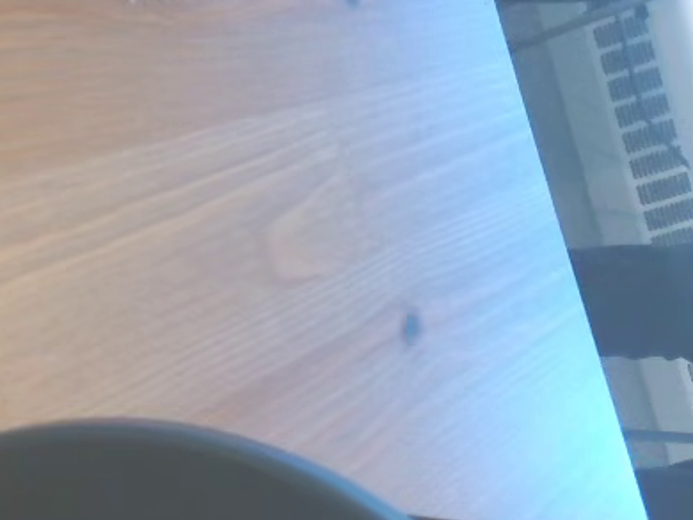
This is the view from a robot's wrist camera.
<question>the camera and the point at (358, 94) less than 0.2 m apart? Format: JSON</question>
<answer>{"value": false}</answer>
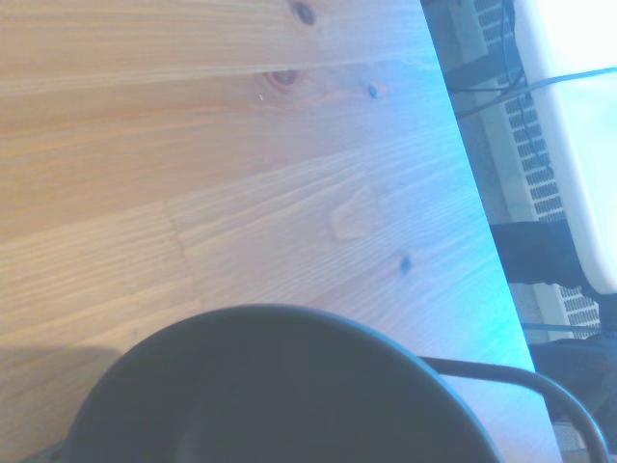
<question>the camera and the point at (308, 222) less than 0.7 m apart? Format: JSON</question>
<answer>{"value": true}</answer>
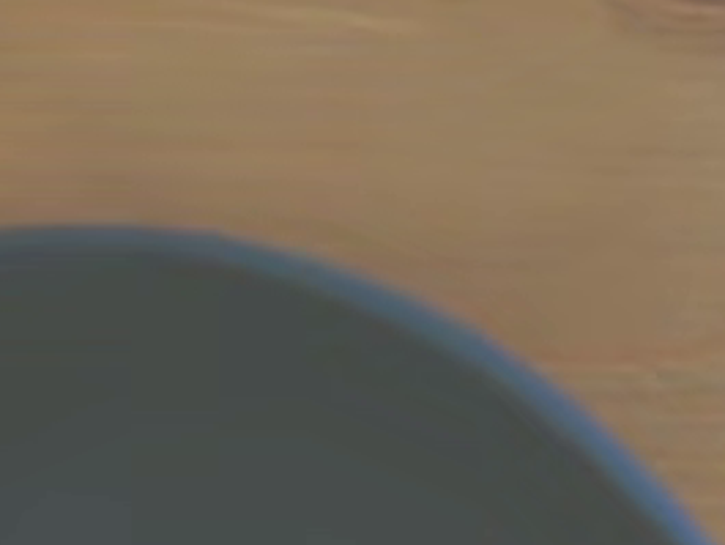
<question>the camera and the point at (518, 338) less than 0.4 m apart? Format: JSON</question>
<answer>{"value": true}</answer>
